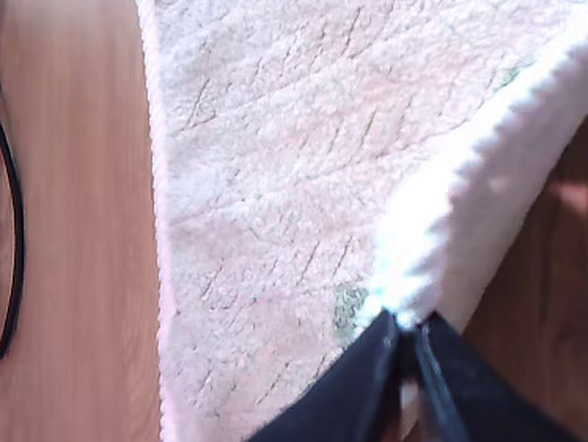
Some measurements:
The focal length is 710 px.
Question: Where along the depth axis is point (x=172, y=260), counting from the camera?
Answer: 33.5 centimeters

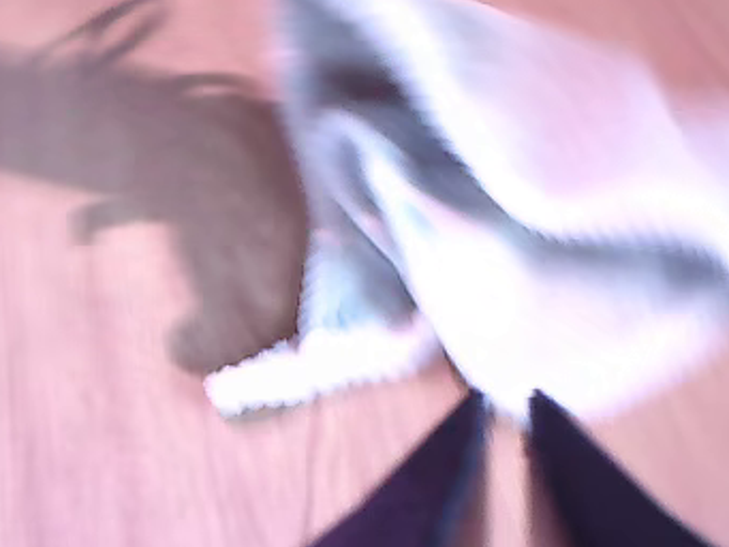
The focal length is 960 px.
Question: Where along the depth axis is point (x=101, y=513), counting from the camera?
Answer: 29.4 centimeters

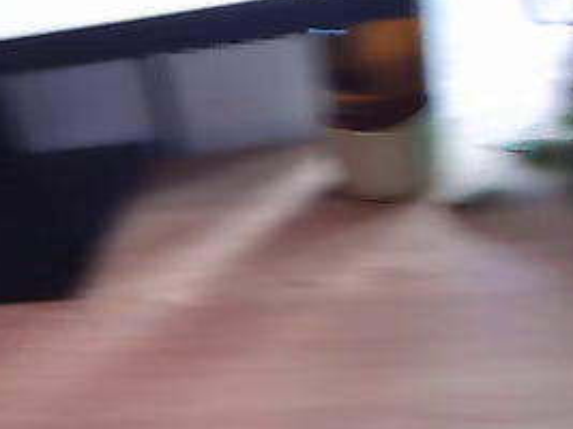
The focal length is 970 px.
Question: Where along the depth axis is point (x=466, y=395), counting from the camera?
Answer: 36.7 centimeters

